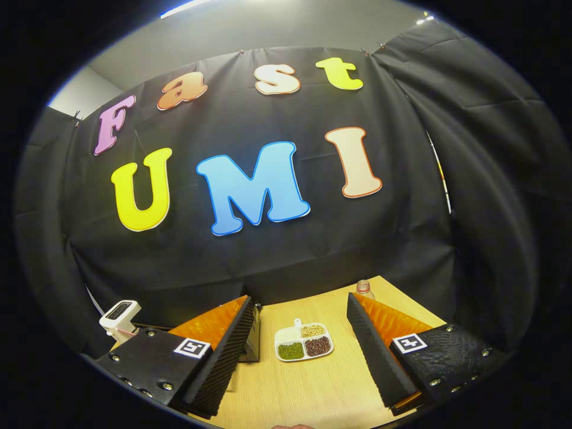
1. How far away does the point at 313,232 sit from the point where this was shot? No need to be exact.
Close to 66 cm.
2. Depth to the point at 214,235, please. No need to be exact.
It's about 62 cm away.
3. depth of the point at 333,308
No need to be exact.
The depth is 56 cm.
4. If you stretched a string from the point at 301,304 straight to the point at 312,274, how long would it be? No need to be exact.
They're about 14 cm apart.
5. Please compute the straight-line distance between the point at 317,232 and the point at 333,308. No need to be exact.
I'd say 31 cm.
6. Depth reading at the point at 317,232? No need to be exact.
66 cm or so.
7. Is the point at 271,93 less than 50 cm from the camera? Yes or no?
no
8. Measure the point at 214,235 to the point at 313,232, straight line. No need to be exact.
35 cm
